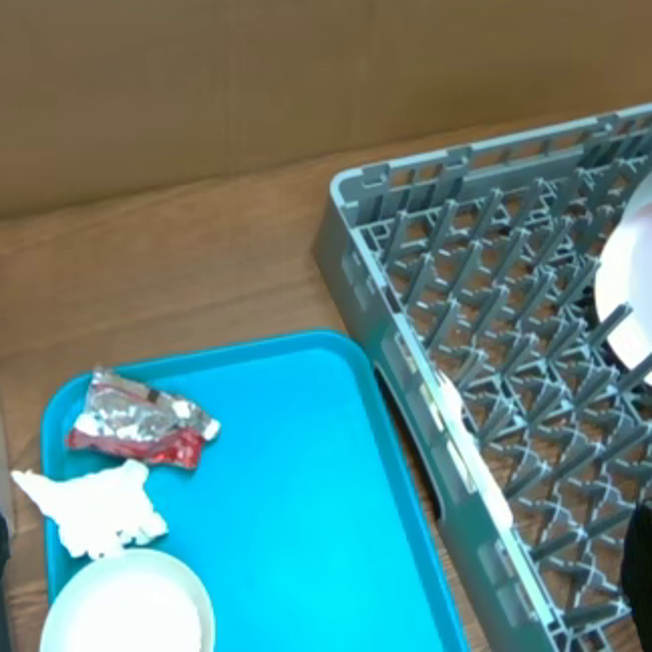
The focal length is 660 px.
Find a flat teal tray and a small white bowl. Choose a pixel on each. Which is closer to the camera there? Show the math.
Flat teal tray: at (276, 453), depth ≈ 58.7 cm
Small white bowl: at (129, 608), depth ≈ 49.6 cm
Depths: 49.6 < 58.7
Closer to the camera: small white bowl
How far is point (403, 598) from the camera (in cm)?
53.0
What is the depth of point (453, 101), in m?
0.794
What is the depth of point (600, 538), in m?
0.562
